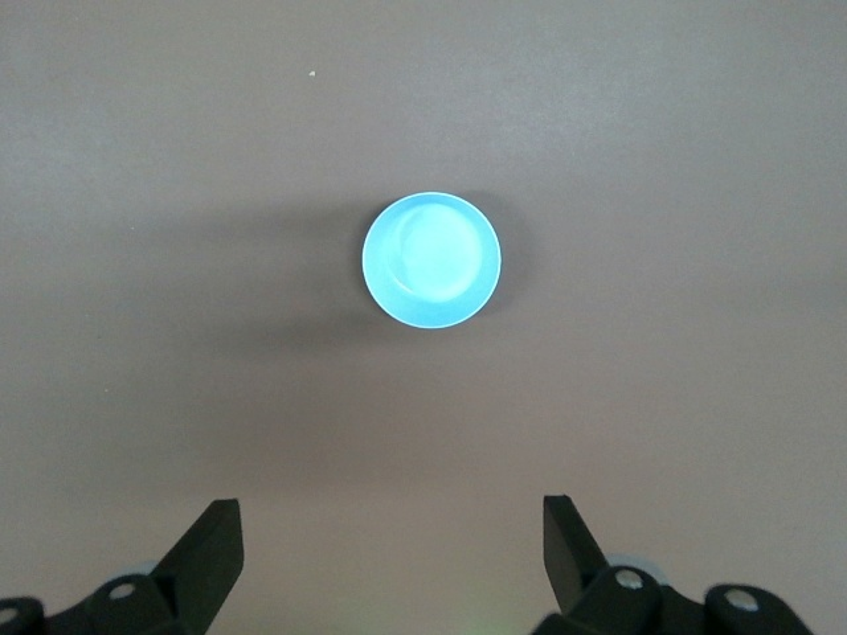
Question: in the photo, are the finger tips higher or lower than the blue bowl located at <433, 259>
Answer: lower

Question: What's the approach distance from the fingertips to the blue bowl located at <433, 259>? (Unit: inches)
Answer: ~13.2 in

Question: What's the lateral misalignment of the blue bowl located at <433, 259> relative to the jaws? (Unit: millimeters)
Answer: 20 mm to the right

